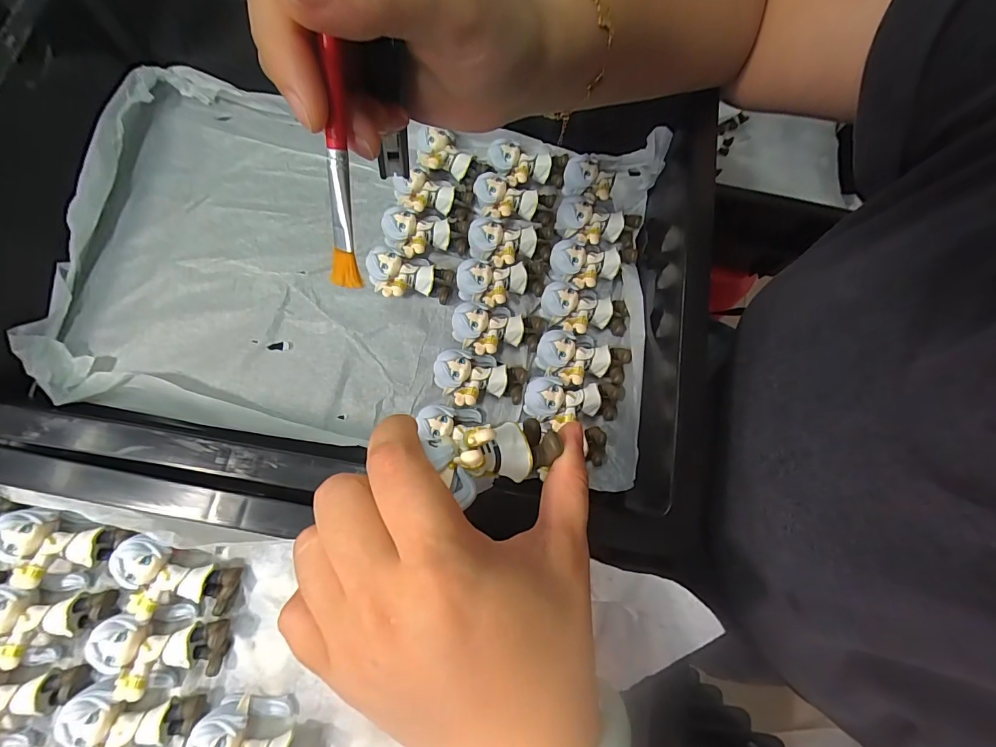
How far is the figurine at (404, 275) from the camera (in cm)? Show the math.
Endpoints: (365, 265), (453, 293)
Physical size ≈ 6.8 cm
Size in pixels = sqrt((453 - 365)^2 + (293 - 265)^2) = 92 px
Focal length ≈ 430 px
Distance = focal length * physical size / size in pixels = 430 * 6.8 / 92 = 31.8 cm
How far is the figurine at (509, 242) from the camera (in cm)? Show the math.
Endpoints: (467, 238), (550, 244)
Physical size ≈ 6.3 cm
Size in pixels = sqrt((550 - 467)^2 + (244 - 238)^2) = 83 px
Distance = focal length * physical size / size in pixels = 430 * 6.3 / 83 = 32.6 cm
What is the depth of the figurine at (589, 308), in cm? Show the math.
Endpoints: (541, 300), (627, 325)
Physical size ≈ 6.6 cm
Size in pixels = sqrt((627 - 541)^2 + (325 - 300)^2) = 90 px
Distance = focal length * physical size / size in pixels = 430 * 6.6 / 90 = 31.5 cm
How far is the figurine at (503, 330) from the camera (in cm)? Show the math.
Endpoints: (451, 317), (544, 331)
Physical size ≈ 6.8 cm
Size in pixels = sqrt((544 - 451)^2 + (331 - 317)^2) = 94 px
Distance = focal length * physical size / size in pixels = 430 * 6.8 / 94 = 31.1 cm
